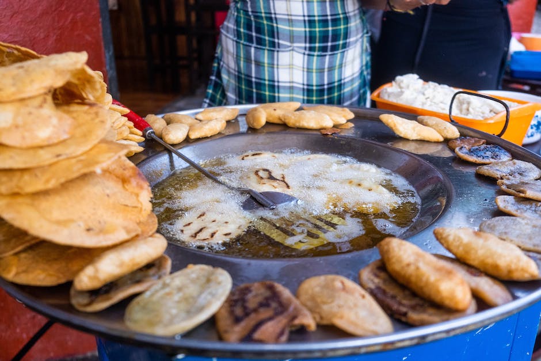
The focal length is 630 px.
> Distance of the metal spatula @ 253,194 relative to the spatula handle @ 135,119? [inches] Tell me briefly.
Around 10.0 inches, point to point.
